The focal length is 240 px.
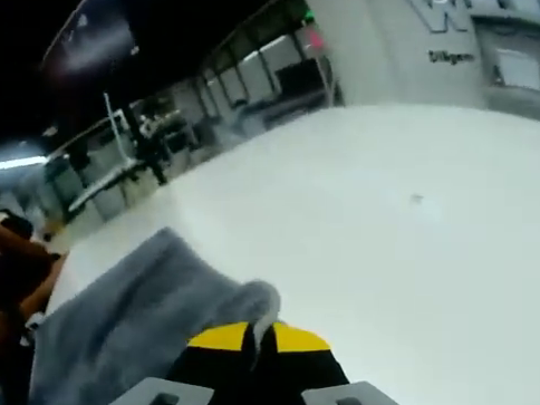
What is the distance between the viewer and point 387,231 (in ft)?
0.739

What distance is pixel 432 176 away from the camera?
0.278m

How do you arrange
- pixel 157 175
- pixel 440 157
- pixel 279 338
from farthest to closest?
pixel 157 175 → pixel 440 157 → pixel 279 338

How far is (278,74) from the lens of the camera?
137.08 inches

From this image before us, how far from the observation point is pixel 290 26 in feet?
9.881

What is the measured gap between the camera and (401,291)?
6.27 inches

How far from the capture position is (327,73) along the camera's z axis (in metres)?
2.297

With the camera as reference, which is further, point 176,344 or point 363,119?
point 363,119

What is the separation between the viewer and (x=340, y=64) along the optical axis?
219.9 centimetres

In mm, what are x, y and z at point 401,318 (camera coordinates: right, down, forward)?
(98, 82, 140)

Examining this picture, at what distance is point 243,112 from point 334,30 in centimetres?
136.5

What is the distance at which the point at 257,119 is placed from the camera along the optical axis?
215.8cm

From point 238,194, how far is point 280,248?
205 mm

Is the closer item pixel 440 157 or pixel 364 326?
pixel 364 326

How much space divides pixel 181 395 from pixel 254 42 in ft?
15.767

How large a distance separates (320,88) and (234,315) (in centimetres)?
275.9

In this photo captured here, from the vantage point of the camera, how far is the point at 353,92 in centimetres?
231.0

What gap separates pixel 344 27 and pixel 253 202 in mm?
2482

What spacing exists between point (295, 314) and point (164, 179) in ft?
2.727

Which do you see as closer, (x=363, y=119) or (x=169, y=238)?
(x=169, y=238)

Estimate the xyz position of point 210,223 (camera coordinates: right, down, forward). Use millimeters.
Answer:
(-96, 34, 372)

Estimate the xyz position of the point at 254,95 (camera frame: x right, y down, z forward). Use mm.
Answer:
(-283, -2269, 4653)

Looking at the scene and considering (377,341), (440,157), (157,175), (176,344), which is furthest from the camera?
(157,175)
